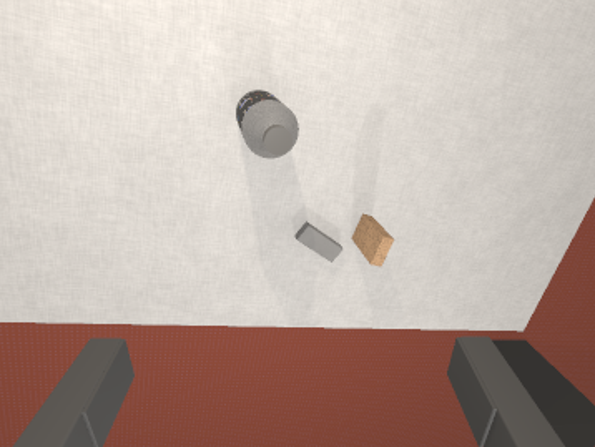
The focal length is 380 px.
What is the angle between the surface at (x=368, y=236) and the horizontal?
90 degrees

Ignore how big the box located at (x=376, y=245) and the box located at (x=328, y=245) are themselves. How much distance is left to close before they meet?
22 mm

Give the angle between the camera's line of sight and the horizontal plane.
62 degrees

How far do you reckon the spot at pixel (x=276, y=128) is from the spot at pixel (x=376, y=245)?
275 mm

